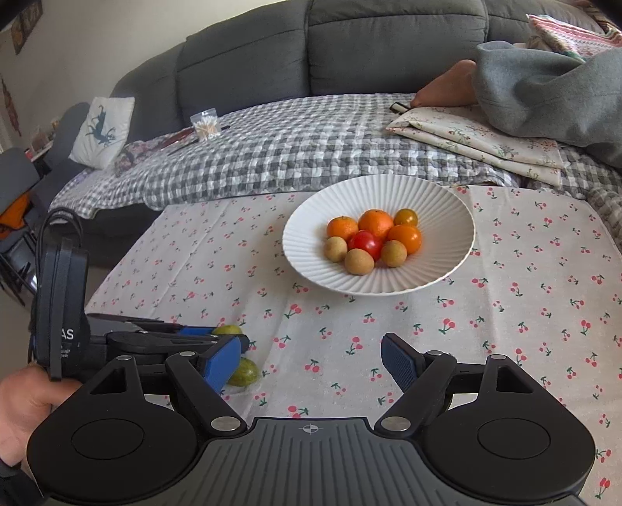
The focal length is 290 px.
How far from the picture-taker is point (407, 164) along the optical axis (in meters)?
0.404

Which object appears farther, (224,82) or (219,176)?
(224,82)

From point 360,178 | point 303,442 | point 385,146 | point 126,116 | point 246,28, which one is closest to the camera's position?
point 303,442

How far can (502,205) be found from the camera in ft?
1.061

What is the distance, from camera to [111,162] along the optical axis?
105.0 centimetres

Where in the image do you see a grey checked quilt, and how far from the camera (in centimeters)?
(311, 148), 46.9 centimeters

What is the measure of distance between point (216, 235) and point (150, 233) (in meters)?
0.186

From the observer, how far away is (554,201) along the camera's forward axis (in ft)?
0.953

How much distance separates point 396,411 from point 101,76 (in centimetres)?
211.7

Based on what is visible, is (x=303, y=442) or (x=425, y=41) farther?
(x=425, y=41)

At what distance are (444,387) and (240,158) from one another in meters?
0.535

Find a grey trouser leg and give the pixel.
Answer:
[552, 93]

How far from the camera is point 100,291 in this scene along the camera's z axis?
0.420 metres

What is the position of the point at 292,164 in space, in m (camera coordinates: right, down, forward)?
(-0.034, -0.178, 0.469)

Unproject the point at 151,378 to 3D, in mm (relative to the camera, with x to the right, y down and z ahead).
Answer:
(-50, 34, 77)

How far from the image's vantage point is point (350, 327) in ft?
0.886

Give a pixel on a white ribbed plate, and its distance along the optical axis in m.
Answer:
(381,288), 0.248 m

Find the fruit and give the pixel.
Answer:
(228,330)

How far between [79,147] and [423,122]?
1.545 meters

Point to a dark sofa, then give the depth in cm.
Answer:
(389, 47), 64.2 cm

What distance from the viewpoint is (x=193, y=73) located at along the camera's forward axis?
91.7 centimetres

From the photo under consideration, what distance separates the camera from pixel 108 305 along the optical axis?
383 millimetres
